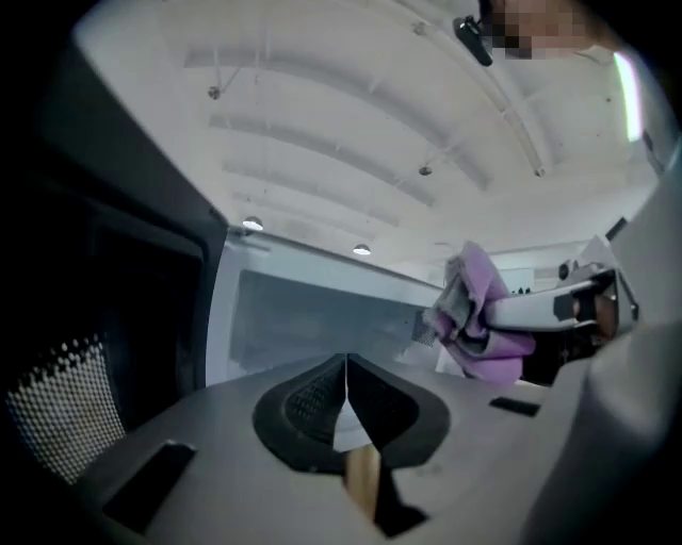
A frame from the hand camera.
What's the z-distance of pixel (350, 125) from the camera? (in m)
2.205 m
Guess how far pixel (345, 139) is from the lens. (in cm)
255.2 cm
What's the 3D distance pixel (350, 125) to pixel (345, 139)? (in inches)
14.0 in
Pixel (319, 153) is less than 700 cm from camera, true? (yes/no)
yes
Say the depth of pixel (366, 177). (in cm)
340.5 cm
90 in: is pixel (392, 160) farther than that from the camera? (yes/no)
yes
